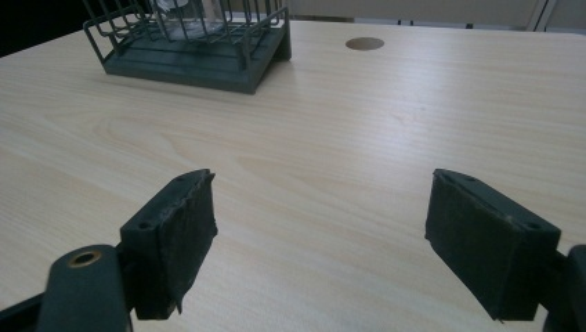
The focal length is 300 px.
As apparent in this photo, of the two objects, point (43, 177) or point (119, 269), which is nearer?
point (119, 269)

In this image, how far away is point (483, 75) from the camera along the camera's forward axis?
0.973ft

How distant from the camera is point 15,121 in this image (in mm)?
322

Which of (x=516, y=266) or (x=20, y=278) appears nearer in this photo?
(x=516, y=266)

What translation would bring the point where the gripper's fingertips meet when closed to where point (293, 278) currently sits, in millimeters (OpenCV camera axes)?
(-8, 50, 45)

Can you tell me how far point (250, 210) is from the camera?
0.633ft

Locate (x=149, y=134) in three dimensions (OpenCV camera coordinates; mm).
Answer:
(-130, -29, 273)

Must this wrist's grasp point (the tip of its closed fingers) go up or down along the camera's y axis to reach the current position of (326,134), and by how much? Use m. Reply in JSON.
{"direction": "up", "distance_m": 0.034}

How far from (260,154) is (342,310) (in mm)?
129

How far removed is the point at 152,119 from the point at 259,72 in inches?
4.58

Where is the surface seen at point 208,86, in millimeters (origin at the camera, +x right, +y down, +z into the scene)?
(-91, -88, 327)

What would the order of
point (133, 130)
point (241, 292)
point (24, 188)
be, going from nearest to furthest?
point (241, 292) → point (24, 188) → point (133, 130)

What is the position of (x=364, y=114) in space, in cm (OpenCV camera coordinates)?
(6.2, -4.5, 25.7)

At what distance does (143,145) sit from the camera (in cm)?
26.1

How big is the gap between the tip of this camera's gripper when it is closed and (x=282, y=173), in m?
0.103

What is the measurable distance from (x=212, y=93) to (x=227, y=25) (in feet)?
0.239

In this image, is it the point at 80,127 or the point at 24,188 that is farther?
the point at 80,127

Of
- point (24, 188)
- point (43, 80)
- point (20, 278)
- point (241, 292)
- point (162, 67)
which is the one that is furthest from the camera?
point (43, 80)

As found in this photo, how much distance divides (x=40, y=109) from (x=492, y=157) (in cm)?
44.7

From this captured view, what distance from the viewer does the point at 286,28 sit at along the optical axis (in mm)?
346

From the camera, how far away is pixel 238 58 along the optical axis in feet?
1.014

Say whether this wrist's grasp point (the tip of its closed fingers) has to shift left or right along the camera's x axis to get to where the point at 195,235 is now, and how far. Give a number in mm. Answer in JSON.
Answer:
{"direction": "left", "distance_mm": 35}

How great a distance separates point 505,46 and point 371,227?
12.61 inches

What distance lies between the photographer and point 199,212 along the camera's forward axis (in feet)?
0.276

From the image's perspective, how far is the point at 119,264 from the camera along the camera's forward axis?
60 mm

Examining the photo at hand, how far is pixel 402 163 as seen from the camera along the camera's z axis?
208 millimetres
